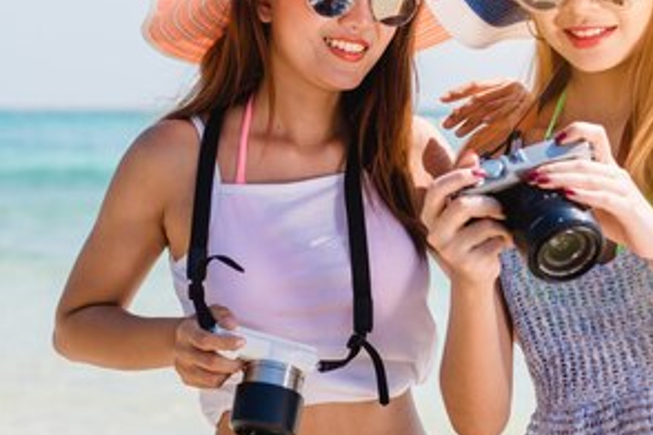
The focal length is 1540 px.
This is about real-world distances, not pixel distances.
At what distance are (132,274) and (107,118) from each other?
4954 cm

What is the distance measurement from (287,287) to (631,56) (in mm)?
673

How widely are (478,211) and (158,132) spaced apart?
0.75m

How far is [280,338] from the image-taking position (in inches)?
91.7

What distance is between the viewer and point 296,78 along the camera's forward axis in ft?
8.92

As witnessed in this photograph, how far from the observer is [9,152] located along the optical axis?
26.7m

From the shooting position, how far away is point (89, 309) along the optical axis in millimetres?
2638

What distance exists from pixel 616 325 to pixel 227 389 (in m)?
0.68

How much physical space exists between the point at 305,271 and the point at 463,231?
0.50 meters

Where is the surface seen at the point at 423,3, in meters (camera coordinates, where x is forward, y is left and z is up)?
(2.76, -0.17, 0.38)

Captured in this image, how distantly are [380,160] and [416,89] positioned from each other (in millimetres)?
206

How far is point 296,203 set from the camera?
2.62 meters

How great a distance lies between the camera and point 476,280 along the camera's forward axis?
2202 millimetres

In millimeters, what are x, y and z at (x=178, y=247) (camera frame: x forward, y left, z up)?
(2677, 257, -53)

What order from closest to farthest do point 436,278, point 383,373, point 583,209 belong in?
point 583,209 < point 383,373 < point 436,278

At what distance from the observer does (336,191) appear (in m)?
2.63

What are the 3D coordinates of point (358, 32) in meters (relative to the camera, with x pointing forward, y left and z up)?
(2.60, -0.05, 0.31)

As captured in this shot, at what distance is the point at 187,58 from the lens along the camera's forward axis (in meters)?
3.06

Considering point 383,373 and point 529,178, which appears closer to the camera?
point 529,178

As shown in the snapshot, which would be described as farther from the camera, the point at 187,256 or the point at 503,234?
the point at 187,256

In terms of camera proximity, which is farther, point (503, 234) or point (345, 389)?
point (345, 389)

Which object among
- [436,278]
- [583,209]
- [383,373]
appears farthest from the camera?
[436,278]

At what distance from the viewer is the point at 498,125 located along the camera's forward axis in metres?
2.55
